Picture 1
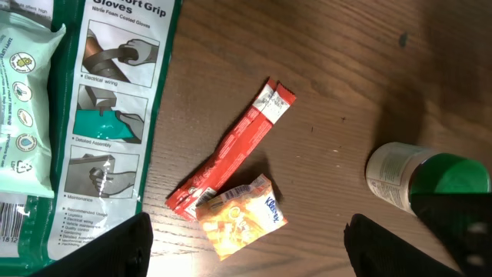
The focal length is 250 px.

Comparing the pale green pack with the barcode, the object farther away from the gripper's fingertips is the barcode.
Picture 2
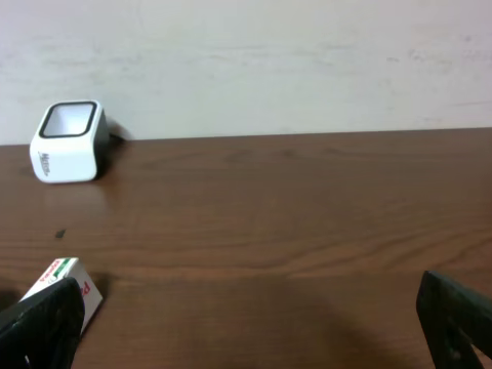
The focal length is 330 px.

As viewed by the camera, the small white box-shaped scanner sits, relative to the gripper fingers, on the left.
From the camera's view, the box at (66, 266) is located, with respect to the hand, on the left.
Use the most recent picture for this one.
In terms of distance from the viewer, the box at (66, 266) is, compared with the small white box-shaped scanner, closer.
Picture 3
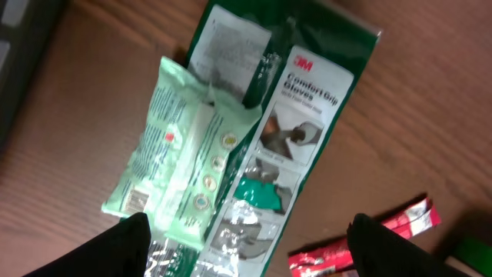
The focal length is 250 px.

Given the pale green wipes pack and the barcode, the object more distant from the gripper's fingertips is the barcode.
